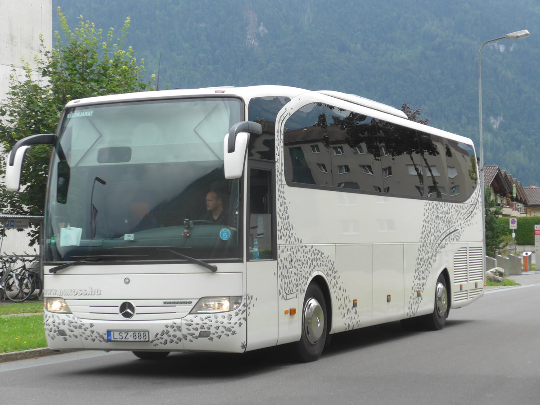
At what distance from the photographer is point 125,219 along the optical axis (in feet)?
29.0

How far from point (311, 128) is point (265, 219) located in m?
1.83

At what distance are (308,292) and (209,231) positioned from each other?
6.90ft

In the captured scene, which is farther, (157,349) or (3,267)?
(3,267)

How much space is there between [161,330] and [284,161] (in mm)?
2557

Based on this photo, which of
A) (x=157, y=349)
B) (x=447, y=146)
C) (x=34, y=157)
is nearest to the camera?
(x=157, y=349)

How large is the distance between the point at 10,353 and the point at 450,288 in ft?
27.7

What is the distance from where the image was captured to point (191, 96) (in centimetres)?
924

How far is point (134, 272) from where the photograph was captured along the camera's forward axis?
28.8 ft

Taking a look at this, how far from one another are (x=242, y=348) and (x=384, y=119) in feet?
19.1

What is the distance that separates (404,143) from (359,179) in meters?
2.21

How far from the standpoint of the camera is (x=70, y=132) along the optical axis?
9.49m

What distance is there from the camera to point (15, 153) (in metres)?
9.13

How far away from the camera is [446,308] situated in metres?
15.5

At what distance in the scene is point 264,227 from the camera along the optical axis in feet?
30.4

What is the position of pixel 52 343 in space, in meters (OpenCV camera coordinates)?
(-2.40, 1.56, 9.08)

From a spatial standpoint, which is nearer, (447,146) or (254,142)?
(254,142)

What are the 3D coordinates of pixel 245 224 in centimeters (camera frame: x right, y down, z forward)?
(-26, 24, 883)

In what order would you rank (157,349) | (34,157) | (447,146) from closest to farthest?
(157,349), (447,146), (34,157)

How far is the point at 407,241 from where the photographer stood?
13711 millimetres

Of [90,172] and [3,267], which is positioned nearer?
[90,172]

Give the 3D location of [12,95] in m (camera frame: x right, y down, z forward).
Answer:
(-7.43, -3.09, 23.73)

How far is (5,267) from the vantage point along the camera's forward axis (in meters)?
23.0
